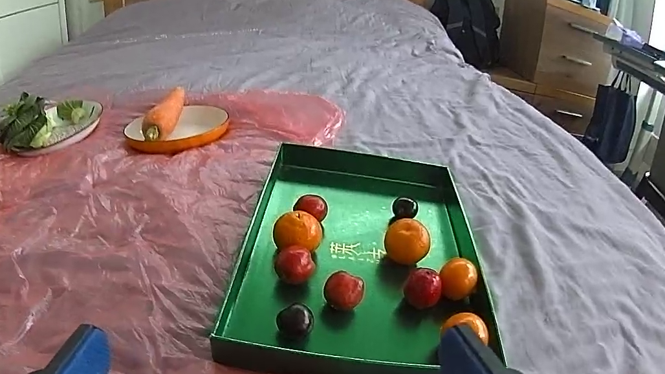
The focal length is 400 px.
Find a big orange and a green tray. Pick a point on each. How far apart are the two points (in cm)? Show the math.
Big orange: pixel (406, 242), depth ≈ 35.2 cm
Green tray: pixel (381, 345), depth ≈ 29.2 cm
Offset across the image ≈ 8.5 cm
Depth offset = 35.2 - 29.2 = 6.0 cm
Straight-line distance = √(offset across the image² + depth offset²) = √(8.5² + 6.0²) = 10.4 cm
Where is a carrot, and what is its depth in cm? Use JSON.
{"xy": [162, 117], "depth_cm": 57.2}
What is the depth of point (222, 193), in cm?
45.2
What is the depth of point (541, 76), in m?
1.400
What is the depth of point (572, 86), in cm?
138.9
